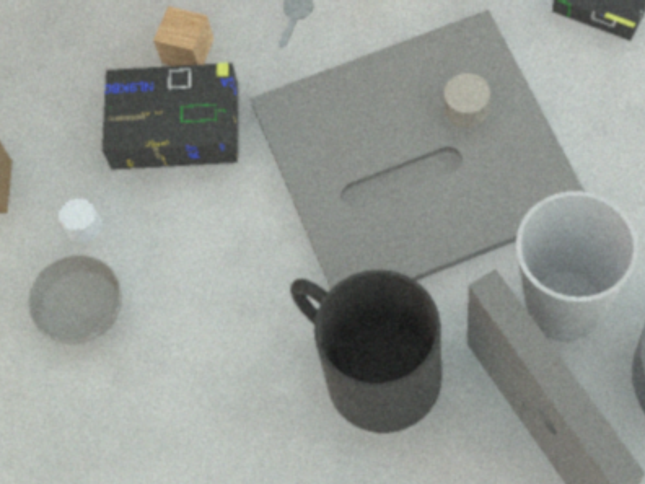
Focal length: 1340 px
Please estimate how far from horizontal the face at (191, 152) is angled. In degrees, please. approx. 88 degrees
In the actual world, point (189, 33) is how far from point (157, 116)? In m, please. approx. 0.076 metres
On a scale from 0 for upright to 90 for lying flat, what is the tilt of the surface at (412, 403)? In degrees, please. approx. 0 degrees
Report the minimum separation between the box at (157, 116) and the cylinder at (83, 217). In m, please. approx. 0.037 metres
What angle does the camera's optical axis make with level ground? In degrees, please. approx. 64 degrees
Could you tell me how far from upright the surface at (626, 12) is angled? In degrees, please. approx. 90 degrees
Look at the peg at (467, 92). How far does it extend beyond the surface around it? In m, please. approx. 0.022 metres
